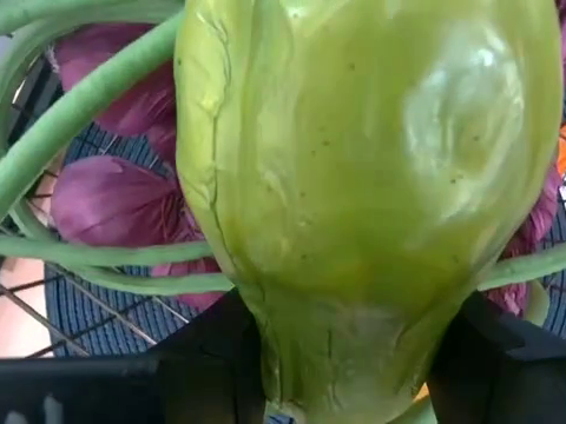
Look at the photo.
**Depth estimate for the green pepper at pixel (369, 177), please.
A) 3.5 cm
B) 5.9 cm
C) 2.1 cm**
B

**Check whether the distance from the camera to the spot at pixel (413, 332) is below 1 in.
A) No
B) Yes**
A

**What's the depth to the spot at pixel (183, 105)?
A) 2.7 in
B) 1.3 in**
A

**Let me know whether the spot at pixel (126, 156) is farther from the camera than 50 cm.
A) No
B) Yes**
A

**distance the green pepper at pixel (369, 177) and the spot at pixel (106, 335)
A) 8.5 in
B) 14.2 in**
A

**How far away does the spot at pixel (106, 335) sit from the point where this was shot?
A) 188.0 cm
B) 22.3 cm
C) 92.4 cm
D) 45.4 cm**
B

